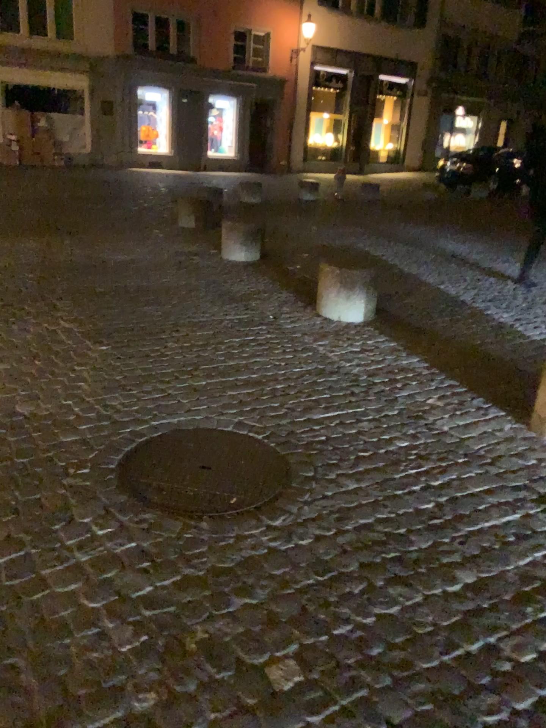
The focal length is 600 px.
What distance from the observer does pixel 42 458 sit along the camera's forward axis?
255cm

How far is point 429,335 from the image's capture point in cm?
448

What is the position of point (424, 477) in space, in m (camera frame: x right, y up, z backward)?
(0.67, -0.54, -2.63)

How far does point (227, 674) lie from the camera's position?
1.59 m

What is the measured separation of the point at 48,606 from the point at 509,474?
199 centimetres

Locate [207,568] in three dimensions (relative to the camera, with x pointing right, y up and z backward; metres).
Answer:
(-0.21, -0.70, -1.97)

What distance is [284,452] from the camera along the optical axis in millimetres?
2730

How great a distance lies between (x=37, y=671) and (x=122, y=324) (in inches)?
116

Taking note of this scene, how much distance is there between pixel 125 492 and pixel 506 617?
4.68ft

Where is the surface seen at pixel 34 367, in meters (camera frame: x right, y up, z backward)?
(-1.38, -0.06, -3.45)

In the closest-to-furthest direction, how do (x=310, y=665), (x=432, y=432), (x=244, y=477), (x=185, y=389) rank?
(x=310, y=665)
(x=244, y=477)
(x=432, y=432)
(x=185, y=389)

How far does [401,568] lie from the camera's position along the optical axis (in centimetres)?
204

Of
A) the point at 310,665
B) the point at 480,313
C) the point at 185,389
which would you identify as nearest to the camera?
the point at 310,665

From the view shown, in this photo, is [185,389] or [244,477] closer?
[244,477]

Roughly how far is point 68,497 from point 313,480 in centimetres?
99

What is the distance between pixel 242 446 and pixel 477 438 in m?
1.22

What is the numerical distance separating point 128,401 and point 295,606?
1609 millimetres

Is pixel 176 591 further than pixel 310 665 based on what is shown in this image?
Yes

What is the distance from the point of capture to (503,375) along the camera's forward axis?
150 inches

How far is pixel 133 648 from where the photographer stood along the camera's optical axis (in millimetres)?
1651

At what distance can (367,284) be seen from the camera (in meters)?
4.86

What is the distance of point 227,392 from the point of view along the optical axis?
3311 mm
